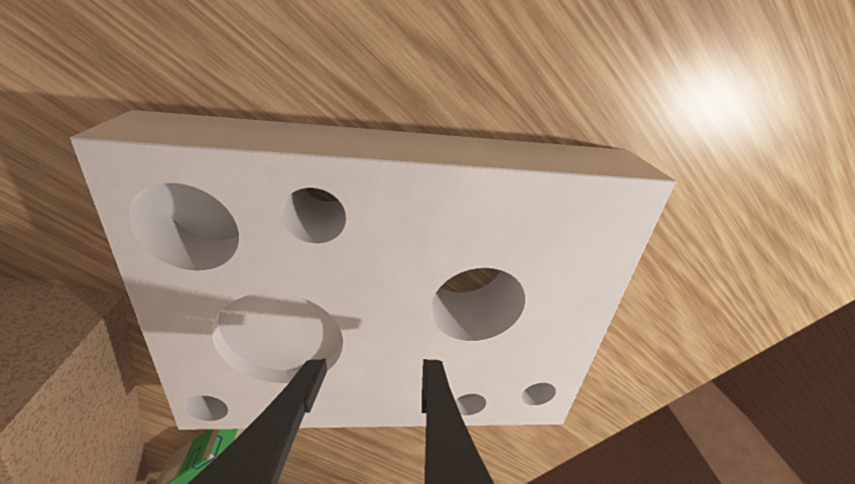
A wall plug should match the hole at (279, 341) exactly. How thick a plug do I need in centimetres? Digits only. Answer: 5
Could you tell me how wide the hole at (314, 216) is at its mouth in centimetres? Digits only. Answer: 2
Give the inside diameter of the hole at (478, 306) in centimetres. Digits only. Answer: 4
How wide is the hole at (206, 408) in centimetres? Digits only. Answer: 2
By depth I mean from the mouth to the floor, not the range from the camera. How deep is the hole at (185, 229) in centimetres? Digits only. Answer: 2
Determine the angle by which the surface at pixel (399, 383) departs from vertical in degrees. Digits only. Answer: 90
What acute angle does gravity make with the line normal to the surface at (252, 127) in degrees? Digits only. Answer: 90
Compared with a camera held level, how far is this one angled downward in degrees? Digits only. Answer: 58
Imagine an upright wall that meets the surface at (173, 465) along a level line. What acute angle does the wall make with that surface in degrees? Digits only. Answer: 0
